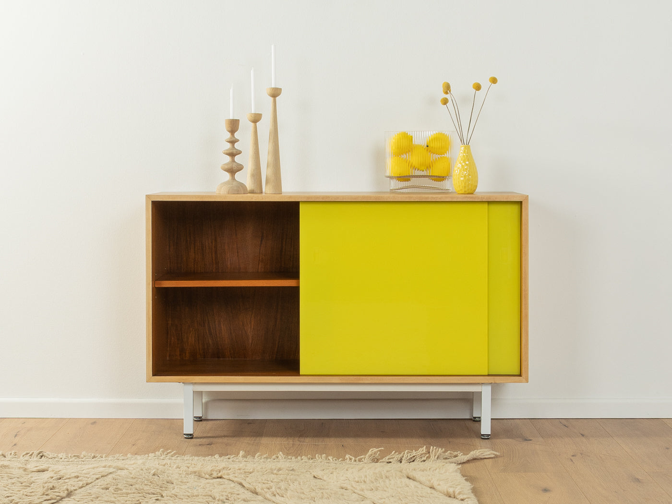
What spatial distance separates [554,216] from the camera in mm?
2373

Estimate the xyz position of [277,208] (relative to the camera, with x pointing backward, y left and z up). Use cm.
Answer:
(-236, 24, 18)

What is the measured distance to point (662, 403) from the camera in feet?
7.85

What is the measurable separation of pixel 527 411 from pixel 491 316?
57 cm

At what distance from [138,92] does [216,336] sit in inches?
40.7

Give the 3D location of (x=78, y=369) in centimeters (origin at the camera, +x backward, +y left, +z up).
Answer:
(-241, 106, -49)

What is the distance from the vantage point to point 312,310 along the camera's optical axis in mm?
2084

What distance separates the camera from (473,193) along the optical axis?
216cm

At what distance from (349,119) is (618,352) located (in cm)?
145

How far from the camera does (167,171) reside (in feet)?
7.76

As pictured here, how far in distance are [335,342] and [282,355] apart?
40cm

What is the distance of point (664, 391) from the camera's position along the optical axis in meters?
2.41

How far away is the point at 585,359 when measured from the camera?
94.8 inches

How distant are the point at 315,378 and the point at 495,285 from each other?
2.38 feet

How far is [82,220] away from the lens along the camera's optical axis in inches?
93.7

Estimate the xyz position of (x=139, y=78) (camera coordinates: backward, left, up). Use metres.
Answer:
(-2.35, 0.79, 0.69)

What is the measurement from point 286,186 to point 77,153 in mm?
856

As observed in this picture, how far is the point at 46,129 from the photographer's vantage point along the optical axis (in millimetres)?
2361
